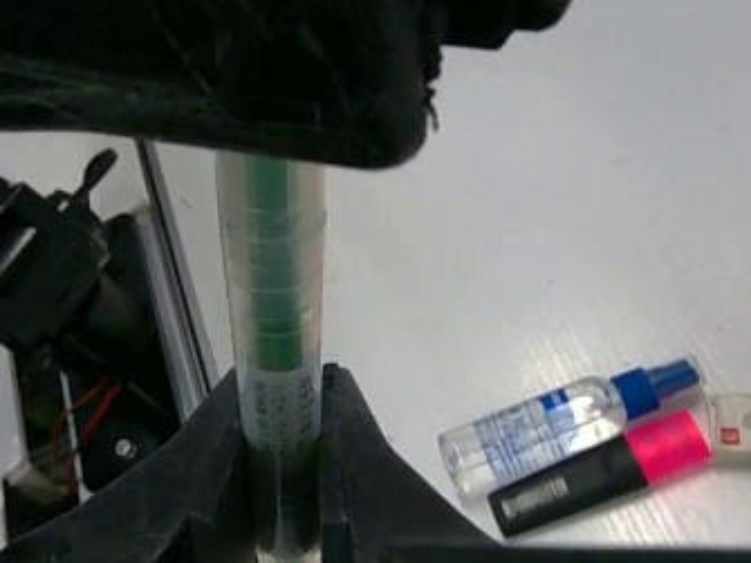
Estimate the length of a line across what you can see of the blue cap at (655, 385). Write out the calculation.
Physical span ~ 3.9 cm
Edges: (621, 399), (698, 368)
Span in the image = sqrt((698 - 621)**2 + (399 - 368)**2) = 83 px
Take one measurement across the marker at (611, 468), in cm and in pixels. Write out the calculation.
Physical span ~ 10.6 cm
Edges: (494, 514), (705, 433)
Span in the image = sqrt((705 - 494)**2 + (514 - 433)**2) = 226 px
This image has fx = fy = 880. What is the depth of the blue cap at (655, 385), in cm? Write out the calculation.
Distance from the camera = focal length * physical span / span in the image = 880 * 3.9 / 83 = 41.3 cm
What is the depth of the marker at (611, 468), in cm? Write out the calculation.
Distance from the camera = focal length * physical span / span in the image = 880 * 10.6 / 226 = 41.3 cm
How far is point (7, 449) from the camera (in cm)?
57.4
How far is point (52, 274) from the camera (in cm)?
46.2
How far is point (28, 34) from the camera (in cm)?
6.7
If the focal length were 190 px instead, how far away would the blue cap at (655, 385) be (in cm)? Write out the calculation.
Distance from the camera = focal length * physical span / span in the image = 190 * 3.9 / 83 = 8.9 cm
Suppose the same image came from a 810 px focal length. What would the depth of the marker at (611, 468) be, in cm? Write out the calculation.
Distance from the camera = focal length * physical span / span in the image = 810 * 10.6 / 226 = 38.0 cm
